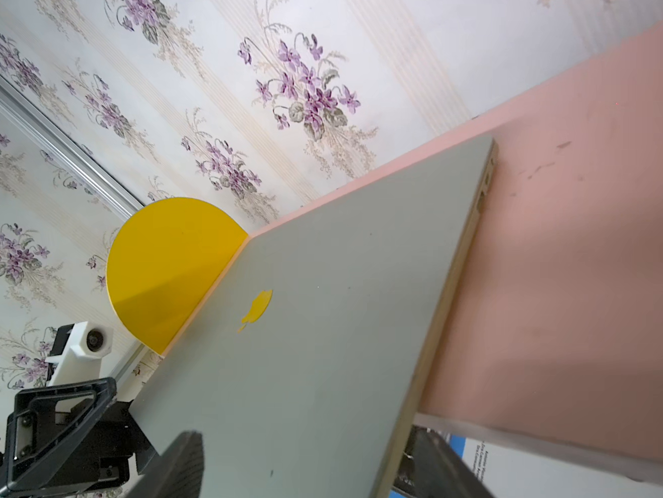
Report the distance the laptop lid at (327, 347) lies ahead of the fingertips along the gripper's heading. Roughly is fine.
~64 mm
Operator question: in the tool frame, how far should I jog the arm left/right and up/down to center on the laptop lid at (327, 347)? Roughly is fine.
12 mm right and 20 mm down
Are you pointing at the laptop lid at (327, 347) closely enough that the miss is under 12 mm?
No
